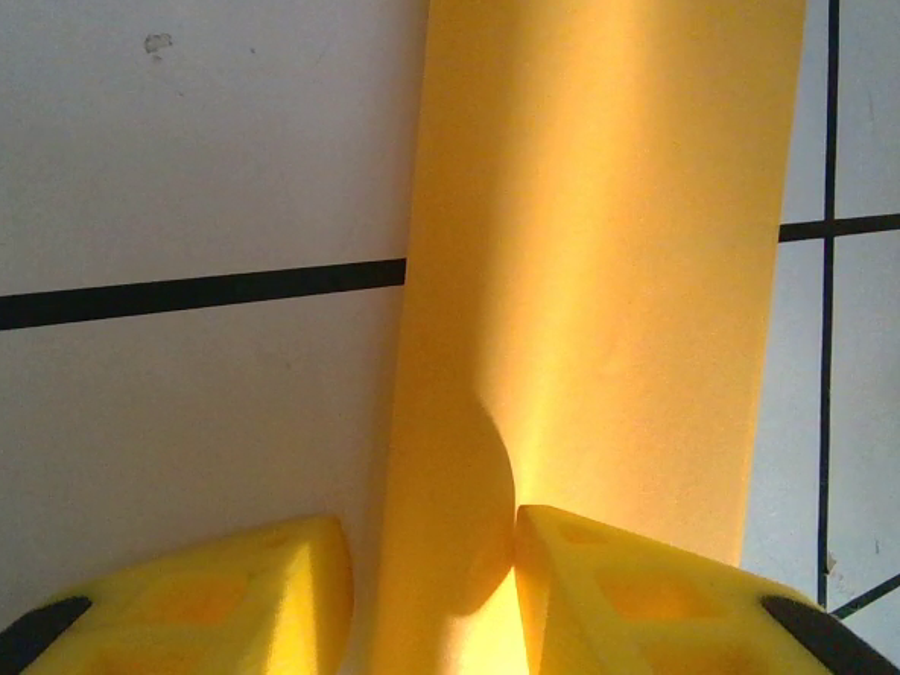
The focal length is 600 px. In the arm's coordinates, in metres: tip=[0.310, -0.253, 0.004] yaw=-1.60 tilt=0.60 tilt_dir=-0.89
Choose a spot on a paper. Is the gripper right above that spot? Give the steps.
Paper: pixel (611, 250)
Where the gripper would land: (419, 532)
Gap right in the picture ≈ 0.035 m
Gap up in the picture ≈ 0.045 m
Picture right, in the arm's axes = (cos(yaw), sin(yaw)) = (cos(-1.60), sin(-1.60)) = (-0.029, -1.000)
Picture up, in the arm's axes = (-sin(yaw), cos(yaw)) = (1.000, -0.029)
Move = gap right · picture right + gap up · picture up = 0.035 · (-0.029, -1.000) + 0.045 · (1.000, -0.029) = (0.044, -0.036) m
Goal = tip + move = (0.310, -0.253) + (0.044, -0.036) = (0.354, -0.289) m
Length of the move = √(0.044² + (-0.036)²) = 0.057 m
Lined up (within 0.02 m)? 0.057 ≥ 0.02, so no
